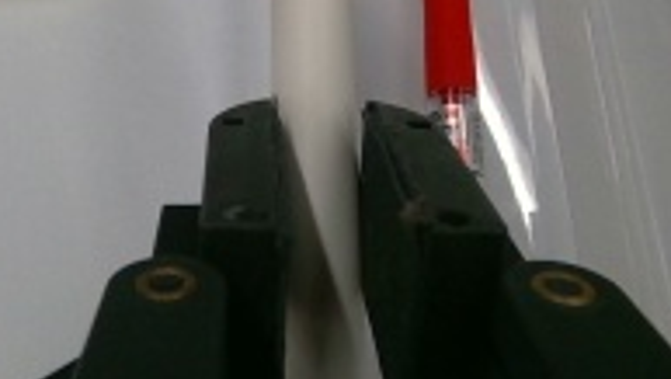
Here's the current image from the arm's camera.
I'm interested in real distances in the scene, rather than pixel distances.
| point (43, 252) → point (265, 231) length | 111 mm |
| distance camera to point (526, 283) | 70 mm |
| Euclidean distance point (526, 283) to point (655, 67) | 147 mm |
